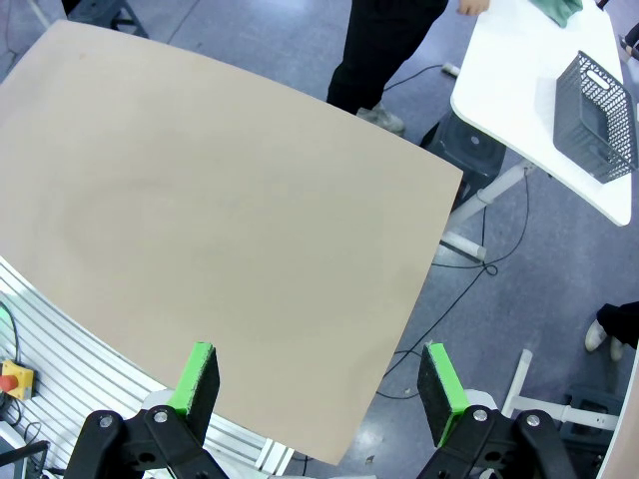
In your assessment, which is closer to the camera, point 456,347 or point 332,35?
point 456,347

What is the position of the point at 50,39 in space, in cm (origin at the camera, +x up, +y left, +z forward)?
(58.9, 76.8, 68.8)

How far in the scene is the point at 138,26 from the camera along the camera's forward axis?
161.9cm

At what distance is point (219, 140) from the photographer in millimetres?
645

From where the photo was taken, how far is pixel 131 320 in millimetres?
552

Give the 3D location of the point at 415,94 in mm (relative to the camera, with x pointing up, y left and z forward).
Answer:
(817, -512, 1778)

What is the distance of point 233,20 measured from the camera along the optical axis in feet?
5.956

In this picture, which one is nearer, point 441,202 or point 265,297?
point 265,297

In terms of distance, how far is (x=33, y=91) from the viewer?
64.4cm

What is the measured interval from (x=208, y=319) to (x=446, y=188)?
19.63 inches

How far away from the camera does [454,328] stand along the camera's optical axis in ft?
4.931

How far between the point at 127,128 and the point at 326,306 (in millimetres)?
530

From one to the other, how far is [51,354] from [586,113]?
4.988 ft

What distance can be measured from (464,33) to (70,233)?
2420 mm

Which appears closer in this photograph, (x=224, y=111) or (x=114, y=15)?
(x=224, y=111)

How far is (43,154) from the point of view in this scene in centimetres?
60.8

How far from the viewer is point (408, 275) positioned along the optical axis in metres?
0.616
